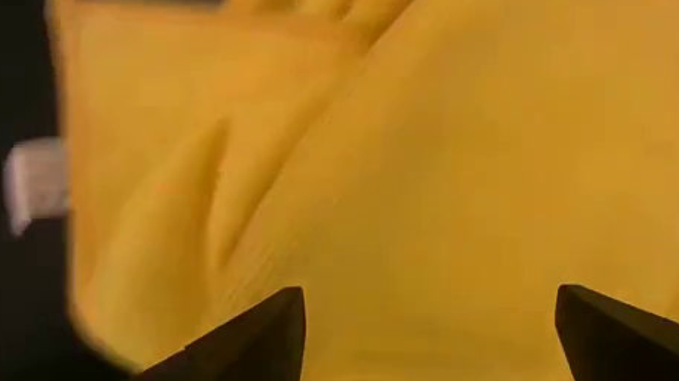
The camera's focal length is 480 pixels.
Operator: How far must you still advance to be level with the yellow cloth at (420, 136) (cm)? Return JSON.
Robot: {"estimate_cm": 4.1}
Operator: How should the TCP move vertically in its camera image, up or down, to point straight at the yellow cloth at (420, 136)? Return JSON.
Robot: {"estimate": "up"}
